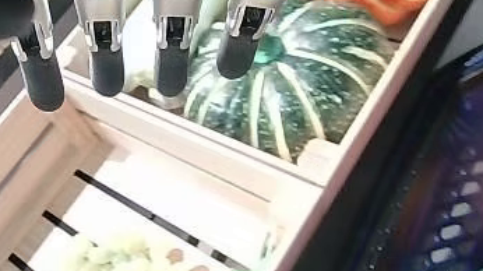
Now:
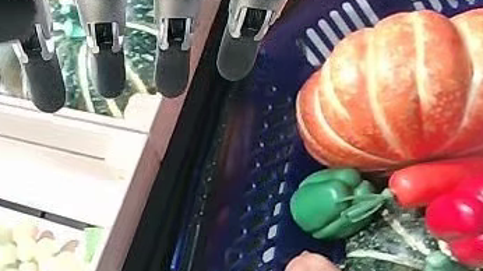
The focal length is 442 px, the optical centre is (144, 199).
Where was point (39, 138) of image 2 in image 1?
[194, 160]
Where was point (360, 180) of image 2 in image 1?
out of view
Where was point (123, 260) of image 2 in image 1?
out of view
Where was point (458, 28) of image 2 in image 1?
out of view
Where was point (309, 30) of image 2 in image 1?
out of view
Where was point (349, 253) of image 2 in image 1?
out of view
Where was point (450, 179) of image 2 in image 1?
out of view
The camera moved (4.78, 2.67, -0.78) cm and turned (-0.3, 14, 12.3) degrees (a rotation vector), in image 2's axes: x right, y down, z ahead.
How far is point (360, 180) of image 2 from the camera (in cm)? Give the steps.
In image 1: out of view, so can't triangulate
Depth by eye ≈ 48.1 cm
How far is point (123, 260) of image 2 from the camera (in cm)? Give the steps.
In image 1: out of view, so can't triangulate
Depth by eye ≈ 38.5 cm
